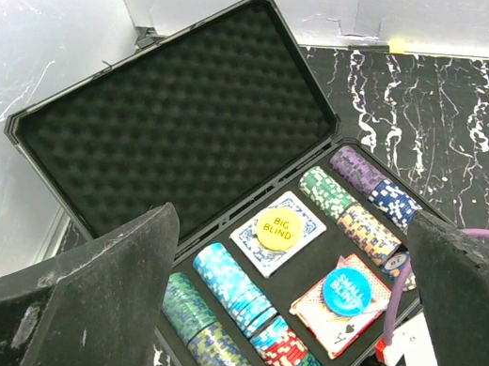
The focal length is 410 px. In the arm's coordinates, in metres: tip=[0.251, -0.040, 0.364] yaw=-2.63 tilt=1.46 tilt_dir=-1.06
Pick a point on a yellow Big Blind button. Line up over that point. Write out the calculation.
Yellow Big Blind button: pixel (279, 227)
Where the gripper would land: (287, 351)
Offset right in the image ≈ -0.010 m
Offset up in the image ≈ 0.126 m
Image right, in the arm's axes = (cos(yaw), sin(yaw)) = (cos(-2.63), sin(-2.63)) = (-0.872, -0.490)
Image up, in the arm's axes = (-sin(yaw), cos(yaw)) = (0.490, -0.872)
Move = offset right × image right + offset up × image up = -0.010 × (-0.872, -0.490) + 0.126 × (0.490, -0.872) = (0.070, -0.105) m
Target = tip + move = (0.251, -0.040) + (0.070, -0.105) = (0.321, -0.145) m
Distance to move = √(0.070² + (-0.105)²) = 0.126 m
Lined up to begin with (within 0.02 m)? 0.126 ≥ 0.02, so no
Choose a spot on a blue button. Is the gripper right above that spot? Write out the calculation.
Blue button: pixel (346, 285)
Where the gripper would land: (287, 351)
Offset right in the image ≈ 0.059 m
Offset up in the image ≈ 0.061 m
Image right, in the arm's axes = (cos(yaw), sin(yaw)) = (cos(-2.63), sin(-2.63)) = (-0.872, -0.490)
Image up, in the arm's axes = (-sin(yaw), cos(yaw)) = (0.490, -0.872)
Move = offset right × image right + offset up × image up = 0.059 × (-0.872, -0.490) + 0.061 × (0.490, -0.872) = (-0.022, -0.082) m
Target = tip + move = (0.251, -0.040) + (-0.022, -0.082) = (0.229, -0.122) m
Distance to move = √((-0.022)² + (-0.082)²) = 0.085 m
Lined up (within 0.02 m)? 0.085 ≥ 0.02, so no
